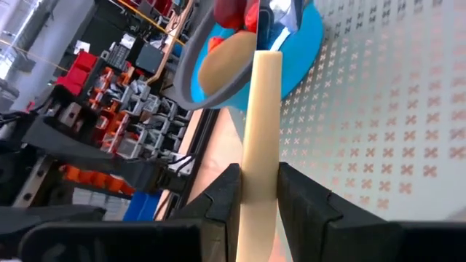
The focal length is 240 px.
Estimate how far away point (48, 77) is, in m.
3.84
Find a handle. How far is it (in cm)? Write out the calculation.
Location: (259, 145)
Edge pixels: (243, 156), (278, 157)
Span in pixels = √((278 − 243)² + (157 − 156)²) = 35 px
Actual span ≈ 1.5 cm
Depth = focal length × actual span / span in pixels = 240 × 1.5 / 35 = 10.3 cm
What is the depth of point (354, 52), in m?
0.21
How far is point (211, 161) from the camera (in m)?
0.63
